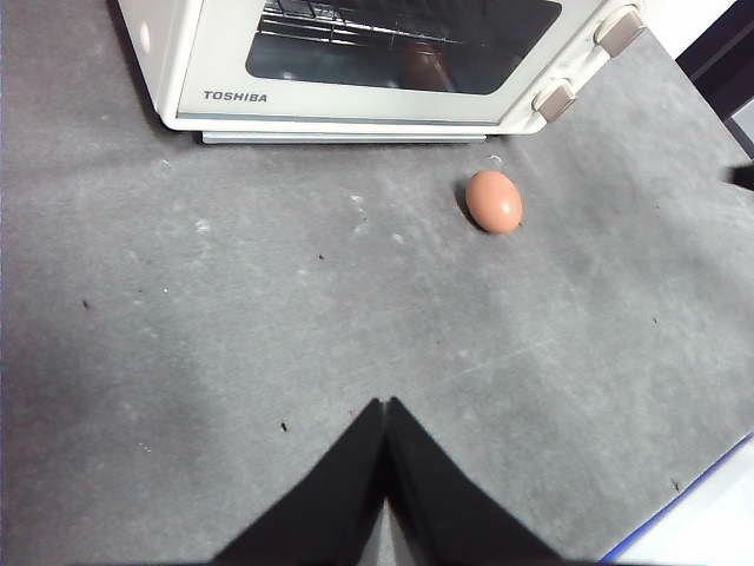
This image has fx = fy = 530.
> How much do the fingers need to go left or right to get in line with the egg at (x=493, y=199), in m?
0.089m to the right
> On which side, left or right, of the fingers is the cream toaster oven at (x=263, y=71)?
left
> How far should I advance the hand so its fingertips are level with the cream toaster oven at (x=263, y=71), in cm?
24.6cm
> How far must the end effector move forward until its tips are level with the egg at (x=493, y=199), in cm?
34.3cm
